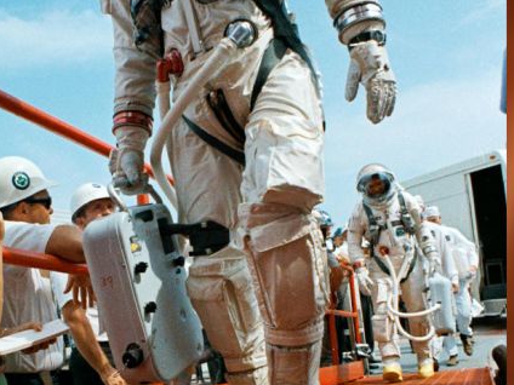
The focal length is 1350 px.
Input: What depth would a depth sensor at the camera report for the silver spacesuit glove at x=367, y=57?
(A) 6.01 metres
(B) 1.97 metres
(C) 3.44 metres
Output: (C)
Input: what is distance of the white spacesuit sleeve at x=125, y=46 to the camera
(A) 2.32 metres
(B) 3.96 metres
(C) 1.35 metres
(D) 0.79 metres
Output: (B)
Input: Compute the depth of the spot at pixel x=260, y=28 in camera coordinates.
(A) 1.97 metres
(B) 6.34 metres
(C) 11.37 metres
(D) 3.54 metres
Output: (D)
